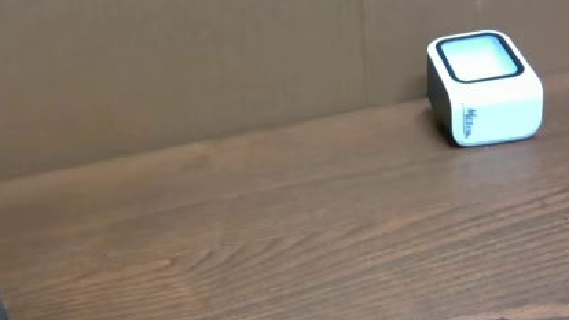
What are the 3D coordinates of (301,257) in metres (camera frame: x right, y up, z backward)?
(0.014, -0.083, -0.377)

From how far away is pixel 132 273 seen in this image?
15.21 inches

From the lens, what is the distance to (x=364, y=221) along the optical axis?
0.409 m

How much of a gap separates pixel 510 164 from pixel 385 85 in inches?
8.67

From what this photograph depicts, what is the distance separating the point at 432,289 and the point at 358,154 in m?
0.223

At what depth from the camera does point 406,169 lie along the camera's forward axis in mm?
480

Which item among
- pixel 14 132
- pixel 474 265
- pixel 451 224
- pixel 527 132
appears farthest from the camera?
pixel 14 132

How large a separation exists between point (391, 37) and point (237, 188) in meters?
0.294

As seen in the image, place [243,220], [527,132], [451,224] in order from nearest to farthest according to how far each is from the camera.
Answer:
1. [451,224]
2. [243,220]
3. [527,132]

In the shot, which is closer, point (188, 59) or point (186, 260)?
point (186, 260)

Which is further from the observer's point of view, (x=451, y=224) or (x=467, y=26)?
(x=467, y=26)

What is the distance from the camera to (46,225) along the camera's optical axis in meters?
0.482

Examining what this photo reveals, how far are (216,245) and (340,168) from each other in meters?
0.171

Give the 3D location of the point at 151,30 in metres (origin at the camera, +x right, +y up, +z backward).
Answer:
(-0.172, 0.166, -0.571)

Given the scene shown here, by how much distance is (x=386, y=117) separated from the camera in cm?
60.4

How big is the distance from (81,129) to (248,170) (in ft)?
0.874

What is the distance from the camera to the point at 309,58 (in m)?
0.609

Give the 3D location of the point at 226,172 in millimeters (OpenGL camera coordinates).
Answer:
(-71, -15, -533)

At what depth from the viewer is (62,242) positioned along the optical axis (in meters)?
0.446

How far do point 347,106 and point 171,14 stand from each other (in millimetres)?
267

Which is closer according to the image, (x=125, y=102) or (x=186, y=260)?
(x=186, y=260)

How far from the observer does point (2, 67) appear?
567 mm

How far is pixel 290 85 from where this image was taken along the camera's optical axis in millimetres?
621
